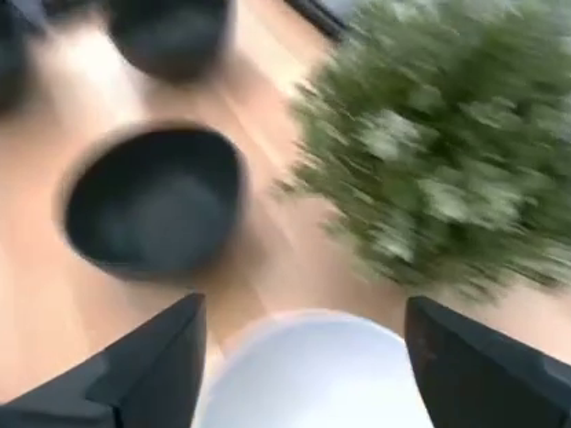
If someone slid the white bowl at (314, 427) over to the plant, would it travel up or down in the frame?
A: up
B: down
Answer: A
I need the plant at the white bowl at (314, 427). Do I move it left or right in the picture?
A: right
B: left
Answer: B
i need to know: does the white bowl at (314, 427) go farther from the camera or closer to the camera when it's moved to the plant?
A: farther
B: closer
Answer: B
